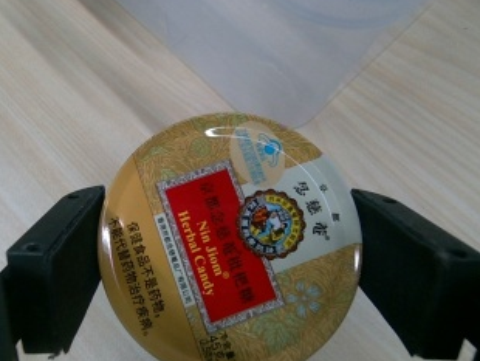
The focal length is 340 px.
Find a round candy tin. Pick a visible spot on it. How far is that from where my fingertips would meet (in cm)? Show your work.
Where the fingertips would meet: at (218, 200), depth ≈ 11.2 cm
Round candy tin: at (229, 250), depth ≈ 7.4 cm
Ahead = object depth - fingertip depth = 7.4 - 11.2 = -3.8 cm
Right of the fingertips ≈ 0.0 cm
Down from the fingertips ≈ 0.9 cm
Distance = sqrt(ahead^2 + right^2 + down^2) = sqrt((-3.8)^2 + 0.0^2 + 0.9^2) = 3.9 cm
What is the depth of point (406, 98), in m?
0.206
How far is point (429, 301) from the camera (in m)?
0.064
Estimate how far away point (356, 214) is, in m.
0.077
